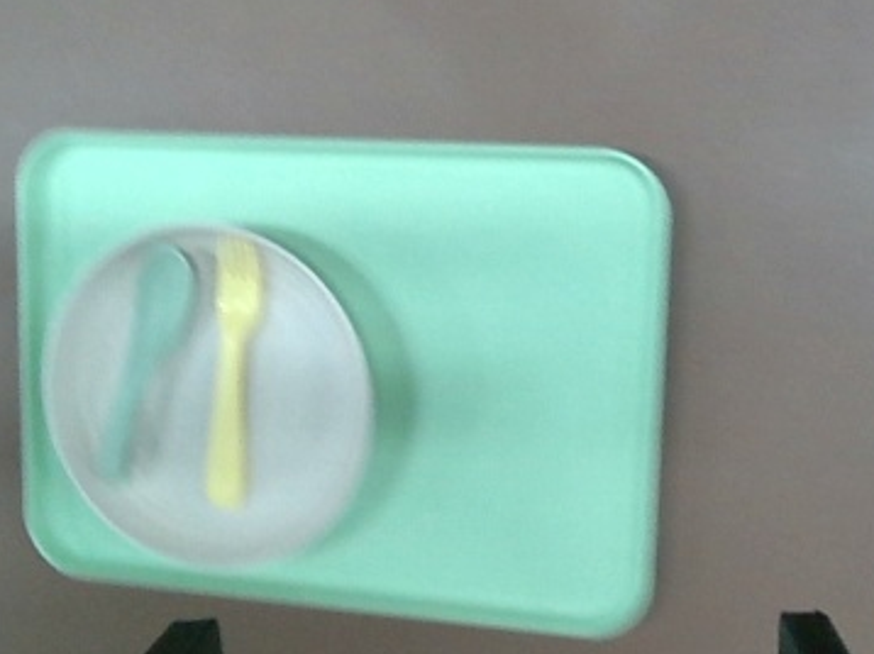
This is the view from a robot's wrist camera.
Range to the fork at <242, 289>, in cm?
about 54 centimetres
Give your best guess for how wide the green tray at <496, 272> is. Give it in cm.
about 27 centimetres
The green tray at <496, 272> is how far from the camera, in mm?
about 518 millimetres
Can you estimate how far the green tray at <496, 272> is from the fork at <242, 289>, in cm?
about 15 centimetres
